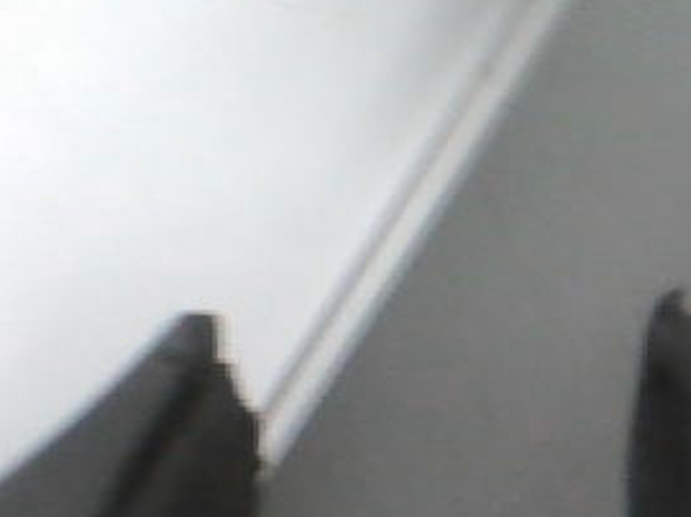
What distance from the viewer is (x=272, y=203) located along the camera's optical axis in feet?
1.189

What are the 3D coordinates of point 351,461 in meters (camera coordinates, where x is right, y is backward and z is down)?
(0.006, -1.037, 0.162)

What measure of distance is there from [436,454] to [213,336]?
925mm

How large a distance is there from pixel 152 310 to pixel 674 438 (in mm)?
256

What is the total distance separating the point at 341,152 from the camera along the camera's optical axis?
37.0cm

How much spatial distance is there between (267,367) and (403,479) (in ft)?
2.159

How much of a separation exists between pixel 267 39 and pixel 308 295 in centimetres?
8.8

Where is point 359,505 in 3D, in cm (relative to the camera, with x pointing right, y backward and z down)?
(1.3, -103.4, 19.5)

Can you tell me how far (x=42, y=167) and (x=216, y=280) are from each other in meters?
0.068

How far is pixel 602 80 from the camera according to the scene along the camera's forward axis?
102.8 centimetres

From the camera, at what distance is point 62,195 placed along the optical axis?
32.1 cm

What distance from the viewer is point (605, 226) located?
101.9 cm

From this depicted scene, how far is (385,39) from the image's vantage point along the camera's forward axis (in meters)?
0.360

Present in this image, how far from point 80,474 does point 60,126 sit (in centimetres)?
23.1

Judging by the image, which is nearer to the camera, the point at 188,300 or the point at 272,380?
the point at 188,300

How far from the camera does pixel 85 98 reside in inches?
12.31

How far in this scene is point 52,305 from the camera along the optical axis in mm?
334

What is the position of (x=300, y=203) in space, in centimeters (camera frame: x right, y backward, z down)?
(-1.3, -36.9, -1.6)

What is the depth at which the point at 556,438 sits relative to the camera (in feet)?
3.322
